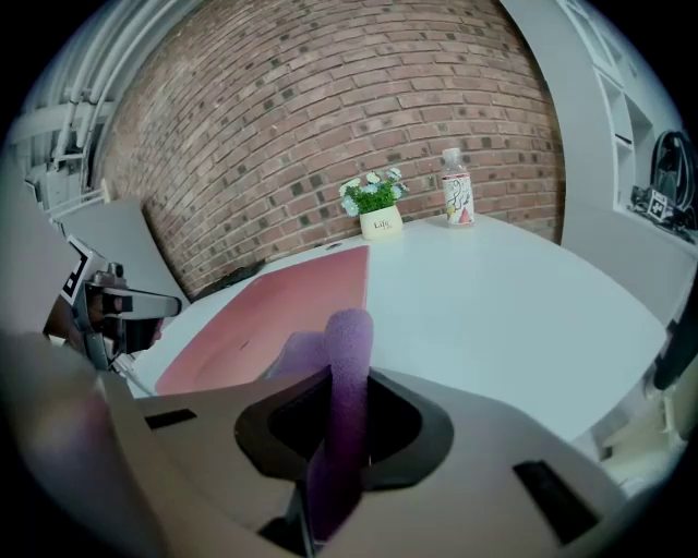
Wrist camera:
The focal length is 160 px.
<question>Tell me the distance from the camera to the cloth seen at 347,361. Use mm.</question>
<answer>91 mm</answer>
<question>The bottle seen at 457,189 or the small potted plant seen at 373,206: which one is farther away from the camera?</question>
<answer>the small potted plant</answer>
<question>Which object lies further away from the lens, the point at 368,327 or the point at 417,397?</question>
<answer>the point at 368,327</answer>
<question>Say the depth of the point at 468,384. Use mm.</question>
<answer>92 mm</answer>
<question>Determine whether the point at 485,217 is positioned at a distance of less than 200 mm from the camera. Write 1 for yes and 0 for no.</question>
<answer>0</answer>
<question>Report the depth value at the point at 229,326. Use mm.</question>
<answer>285 mm</answer>
